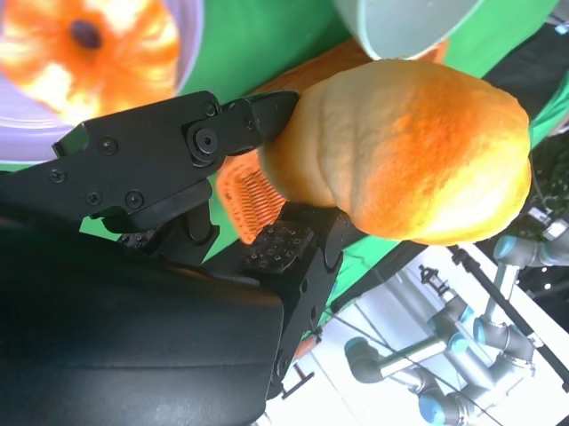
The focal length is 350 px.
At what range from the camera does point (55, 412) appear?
6.4 centimetres

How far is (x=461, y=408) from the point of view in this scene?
4.764ft

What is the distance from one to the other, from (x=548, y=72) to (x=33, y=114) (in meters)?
1.307

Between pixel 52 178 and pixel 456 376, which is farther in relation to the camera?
pixel 456 376

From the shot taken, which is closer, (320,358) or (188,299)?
(188,299)

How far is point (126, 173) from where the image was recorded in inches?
3.83

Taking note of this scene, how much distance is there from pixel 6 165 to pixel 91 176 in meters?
0.225

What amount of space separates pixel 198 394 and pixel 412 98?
12.0 cm

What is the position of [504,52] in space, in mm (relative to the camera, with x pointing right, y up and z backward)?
(446, 331, -707)

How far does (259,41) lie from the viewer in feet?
1.032

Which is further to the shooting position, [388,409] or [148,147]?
[388,409]

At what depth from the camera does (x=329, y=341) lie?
1680mm

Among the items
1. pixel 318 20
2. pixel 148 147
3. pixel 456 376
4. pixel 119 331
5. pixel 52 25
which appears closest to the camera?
pixel 119 331

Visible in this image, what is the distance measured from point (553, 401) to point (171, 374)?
2.070 metres

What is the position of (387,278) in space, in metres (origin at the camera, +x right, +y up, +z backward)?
(0.372, -0.251, -1.309)

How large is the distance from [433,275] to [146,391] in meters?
1.550

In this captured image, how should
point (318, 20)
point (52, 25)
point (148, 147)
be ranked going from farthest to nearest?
1. point (318, 20)
2. point (52, 25)
3. point (148, 147)

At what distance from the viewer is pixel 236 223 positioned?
1.306ft

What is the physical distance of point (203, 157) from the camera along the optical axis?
0.111 metres

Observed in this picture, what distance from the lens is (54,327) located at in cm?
6.6

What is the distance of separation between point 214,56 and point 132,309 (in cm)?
27.5

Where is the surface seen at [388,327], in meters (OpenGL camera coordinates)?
(0.511, -0.594, -1.762)

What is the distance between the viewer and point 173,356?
7.8 cm
